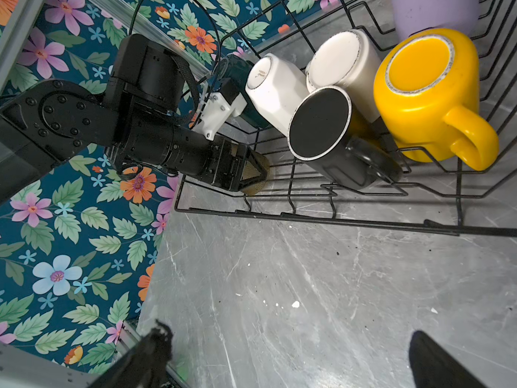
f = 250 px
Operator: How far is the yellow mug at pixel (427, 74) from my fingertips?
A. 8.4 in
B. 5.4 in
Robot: A.
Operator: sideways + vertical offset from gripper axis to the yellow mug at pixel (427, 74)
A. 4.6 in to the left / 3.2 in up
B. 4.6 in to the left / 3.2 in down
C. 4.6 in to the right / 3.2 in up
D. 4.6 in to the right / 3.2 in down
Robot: C.
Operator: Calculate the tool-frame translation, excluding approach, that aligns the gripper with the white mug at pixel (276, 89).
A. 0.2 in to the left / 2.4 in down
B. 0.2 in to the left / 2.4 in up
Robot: B.
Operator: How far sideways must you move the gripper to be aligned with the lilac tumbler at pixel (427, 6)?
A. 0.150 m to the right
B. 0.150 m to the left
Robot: A.
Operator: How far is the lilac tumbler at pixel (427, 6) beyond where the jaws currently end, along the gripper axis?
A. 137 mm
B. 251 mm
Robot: B.
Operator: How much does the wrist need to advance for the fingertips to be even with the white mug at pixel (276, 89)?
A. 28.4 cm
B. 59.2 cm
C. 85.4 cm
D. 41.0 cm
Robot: A.
